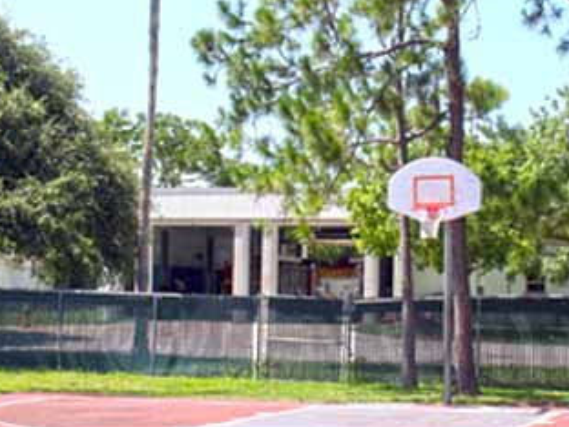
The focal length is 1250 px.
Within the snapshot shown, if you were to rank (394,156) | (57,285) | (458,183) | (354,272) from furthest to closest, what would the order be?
(354,272) → (57,285) → (394,156) → (458,183)

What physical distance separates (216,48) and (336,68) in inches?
91.0

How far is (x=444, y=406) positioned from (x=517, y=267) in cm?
1789

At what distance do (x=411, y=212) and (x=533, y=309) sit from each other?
466 centimetres

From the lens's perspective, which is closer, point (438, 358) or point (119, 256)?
point (438, 358)

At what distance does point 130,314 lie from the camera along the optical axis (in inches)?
1133

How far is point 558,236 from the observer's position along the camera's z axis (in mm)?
21339

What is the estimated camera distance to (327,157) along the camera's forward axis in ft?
73.5

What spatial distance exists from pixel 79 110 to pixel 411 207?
18.6m

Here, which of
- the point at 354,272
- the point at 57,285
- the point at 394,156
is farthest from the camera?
the point at 354,272

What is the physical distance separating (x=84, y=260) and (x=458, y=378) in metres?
13.7

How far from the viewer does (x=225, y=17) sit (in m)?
22.9

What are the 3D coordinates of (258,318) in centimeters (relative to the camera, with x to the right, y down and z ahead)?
(-58, 230, 2749)

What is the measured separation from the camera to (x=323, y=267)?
202ft

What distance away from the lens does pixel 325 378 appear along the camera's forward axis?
2701 cm

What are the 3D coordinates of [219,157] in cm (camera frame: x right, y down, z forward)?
(-120, -103, 2328)

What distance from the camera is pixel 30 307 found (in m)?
29.8

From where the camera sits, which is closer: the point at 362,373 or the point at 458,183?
the point at 458,183

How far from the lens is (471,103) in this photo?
2426 cm

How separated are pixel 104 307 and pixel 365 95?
30.6 ft

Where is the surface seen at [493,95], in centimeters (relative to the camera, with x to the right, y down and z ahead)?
(401, -226, 2398)

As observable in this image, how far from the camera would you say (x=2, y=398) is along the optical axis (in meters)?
22.6

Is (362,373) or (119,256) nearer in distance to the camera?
(362,373)
